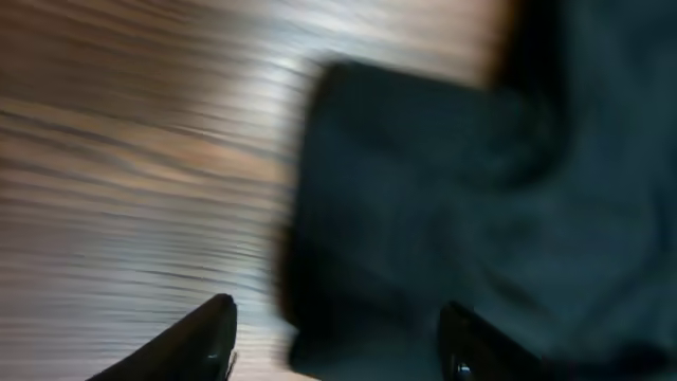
Q1. does the gripper need to shift left to line up with the black fabric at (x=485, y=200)
Answer yes or no.
A1. No.

Q2. Would the hand remain short of the black fabric following a 200 mm forward move along its axis? Answer yes or no.
A2. No.

